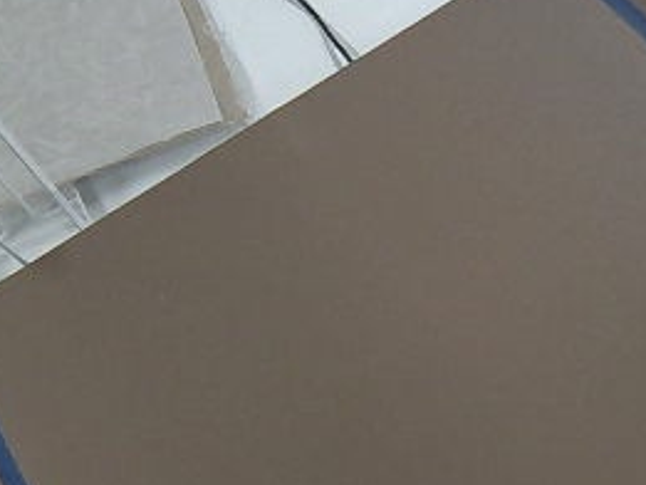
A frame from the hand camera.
### What depth would a depth sensor at the camera report for pixel column 597, row 409, in millimetres?
About 514 mm

### Distance of pixel column 402, row 154 from the lens, in millimetres?
About 620 mm

### Does pixel column 35, row 129 fall at a range of less than 1000 mm from the camera?
Yep

### Depth order question: does pixel column 33, row 414 come after pixel column 597, row 478 going away from the camera?
Yep

### what depth is pixel column 545, row 45 at
In millimetres, please.
About 634 mm

### distance pixel column 597, row 478 and pixel column 33, row 414
In millimetres, please.
About 282 mm

### What is the true 3D distance from pixel column 117, row 483 to pixel column 35, row 129, in millimetres?
About 342 mm

### What's the distance to pixel column 117, row 483 from the camera position, in millimetres?
About 561 mm

